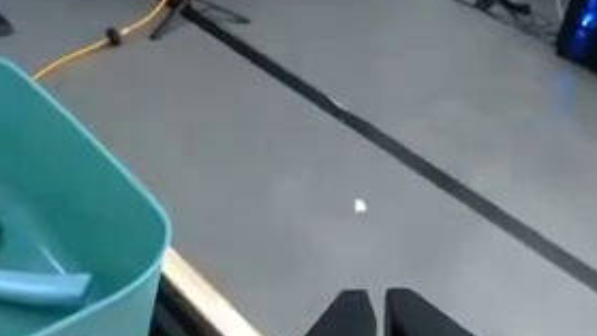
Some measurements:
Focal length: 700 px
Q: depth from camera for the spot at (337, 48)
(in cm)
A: 259.3 cm.
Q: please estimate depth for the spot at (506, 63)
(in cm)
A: 264.7 cm.
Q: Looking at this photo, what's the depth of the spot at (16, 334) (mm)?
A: 316 mm.
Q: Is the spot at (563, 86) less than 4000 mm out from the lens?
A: Yes.
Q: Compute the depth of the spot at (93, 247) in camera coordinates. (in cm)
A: 33.1 cm.
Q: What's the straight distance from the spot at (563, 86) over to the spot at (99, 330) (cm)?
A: 254.5 cm.
